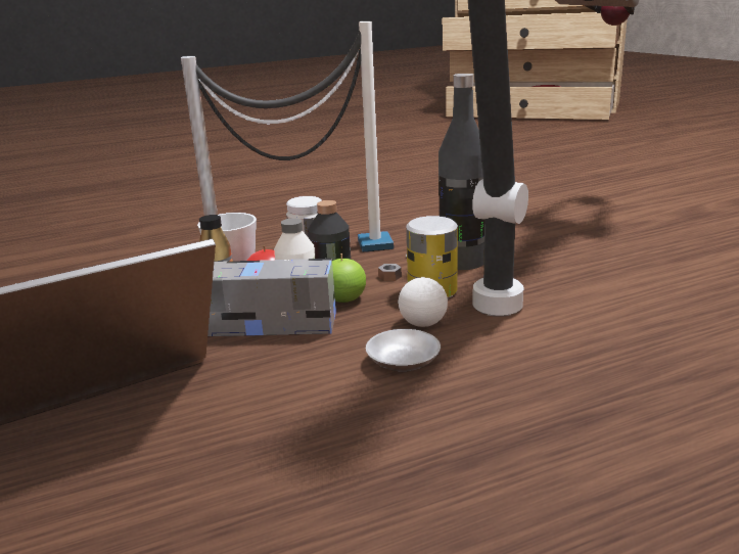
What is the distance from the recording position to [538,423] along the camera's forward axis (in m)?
0.728

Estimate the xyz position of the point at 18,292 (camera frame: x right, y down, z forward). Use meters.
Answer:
(-0.323, 0.015, 0.630)

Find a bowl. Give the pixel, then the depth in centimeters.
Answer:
[403, 349], 87.9 centimeters

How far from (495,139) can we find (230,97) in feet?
1.527

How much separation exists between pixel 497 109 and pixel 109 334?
516mm

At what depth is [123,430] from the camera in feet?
2.459

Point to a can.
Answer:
[432, 251]

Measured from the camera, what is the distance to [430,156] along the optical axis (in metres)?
1.835

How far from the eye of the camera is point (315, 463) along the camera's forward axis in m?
0.684

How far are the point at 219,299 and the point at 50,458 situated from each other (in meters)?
0.293

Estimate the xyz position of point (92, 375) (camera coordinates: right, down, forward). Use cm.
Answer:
(-31.8, 11.3, 78.5)

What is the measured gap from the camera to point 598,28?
6.564 ft

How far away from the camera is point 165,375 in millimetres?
854

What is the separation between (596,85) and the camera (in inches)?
91.21

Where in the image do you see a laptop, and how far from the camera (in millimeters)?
(78, 335), 718 millimeters

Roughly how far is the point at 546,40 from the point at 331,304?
1463 mm

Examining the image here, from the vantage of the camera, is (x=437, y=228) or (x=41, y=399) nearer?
(x=41, y=399)

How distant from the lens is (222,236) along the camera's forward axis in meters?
0.976

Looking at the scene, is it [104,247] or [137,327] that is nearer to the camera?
[137,327]

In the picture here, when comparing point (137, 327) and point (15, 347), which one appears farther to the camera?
point (137, 327)

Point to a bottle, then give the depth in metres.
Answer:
(462, 176), 1.057 metres
